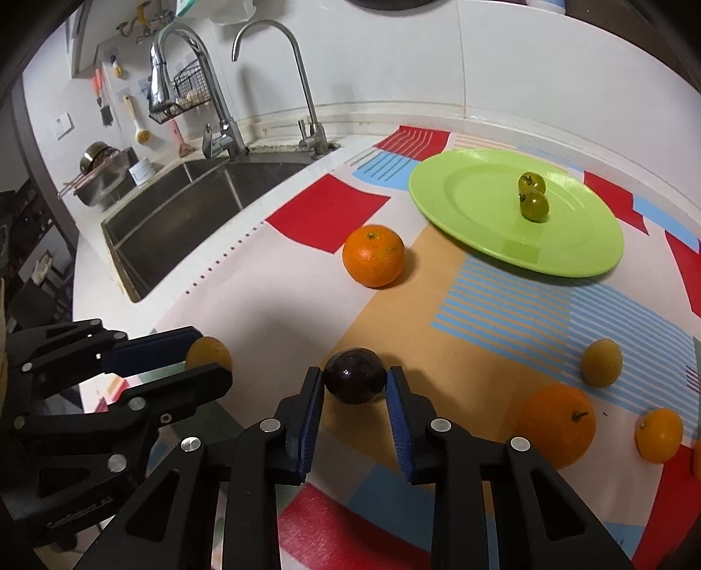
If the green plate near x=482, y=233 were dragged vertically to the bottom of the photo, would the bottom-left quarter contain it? no
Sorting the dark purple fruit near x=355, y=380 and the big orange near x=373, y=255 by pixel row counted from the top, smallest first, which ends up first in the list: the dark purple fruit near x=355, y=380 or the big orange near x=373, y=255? the big orange
